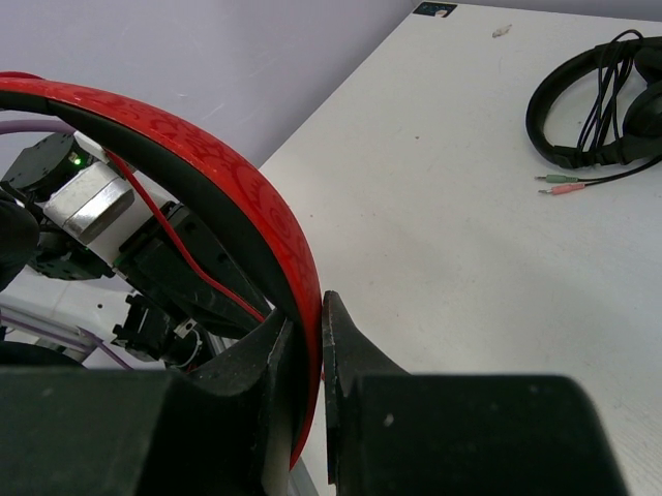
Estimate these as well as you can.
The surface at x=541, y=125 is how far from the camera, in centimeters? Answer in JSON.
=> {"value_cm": 51.2}
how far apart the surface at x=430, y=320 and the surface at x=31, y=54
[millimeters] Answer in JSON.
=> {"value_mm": 726}
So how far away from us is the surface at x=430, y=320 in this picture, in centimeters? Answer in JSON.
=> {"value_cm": 48.0}
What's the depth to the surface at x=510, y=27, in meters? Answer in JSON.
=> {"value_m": 0.660}
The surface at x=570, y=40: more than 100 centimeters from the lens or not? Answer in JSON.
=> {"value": false}
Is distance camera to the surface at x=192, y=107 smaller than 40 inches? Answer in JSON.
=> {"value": true}
